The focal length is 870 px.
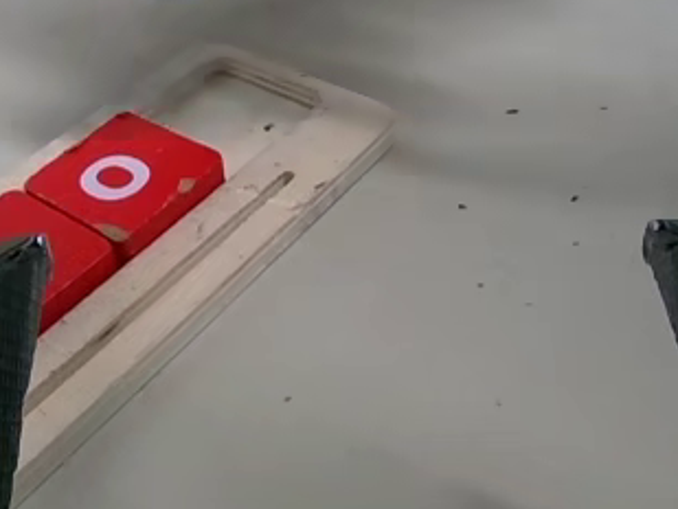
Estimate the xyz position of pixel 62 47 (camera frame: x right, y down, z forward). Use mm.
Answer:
(-78, -59, 238)

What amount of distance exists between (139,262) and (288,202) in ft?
0.113

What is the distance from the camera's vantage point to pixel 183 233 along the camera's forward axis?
0.175m

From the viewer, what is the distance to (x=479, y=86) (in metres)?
0.221

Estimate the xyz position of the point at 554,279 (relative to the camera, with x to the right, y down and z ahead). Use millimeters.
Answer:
(42, 5, 173)

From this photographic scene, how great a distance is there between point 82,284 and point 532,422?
0.276ft

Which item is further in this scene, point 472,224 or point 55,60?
point 55,60

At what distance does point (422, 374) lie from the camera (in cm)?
15.7

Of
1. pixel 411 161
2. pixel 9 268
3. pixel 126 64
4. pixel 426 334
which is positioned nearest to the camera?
pixel 9 268

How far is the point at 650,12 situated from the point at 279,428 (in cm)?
17.0

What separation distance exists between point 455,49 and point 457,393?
0.113m

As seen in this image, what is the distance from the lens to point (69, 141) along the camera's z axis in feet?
0.650

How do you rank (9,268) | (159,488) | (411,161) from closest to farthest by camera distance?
1. (9,268)
2. (159,488)
3. (411,161)

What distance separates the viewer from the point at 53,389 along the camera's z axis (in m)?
0.148

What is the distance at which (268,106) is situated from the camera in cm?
21.1

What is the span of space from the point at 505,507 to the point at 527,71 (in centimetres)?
12.5

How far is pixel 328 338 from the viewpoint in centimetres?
16.3

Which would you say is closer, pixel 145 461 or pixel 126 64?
pixel 145 461

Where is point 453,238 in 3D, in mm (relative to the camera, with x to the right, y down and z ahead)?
(23, -4, 182)

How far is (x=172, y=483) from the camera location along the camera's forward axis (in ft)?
0.461

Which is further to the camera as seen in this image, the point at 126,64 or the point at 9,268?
the point at 126,64

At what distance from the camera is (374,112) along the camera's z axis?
205 mm

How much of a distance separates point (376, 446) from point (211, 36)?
0.459ft
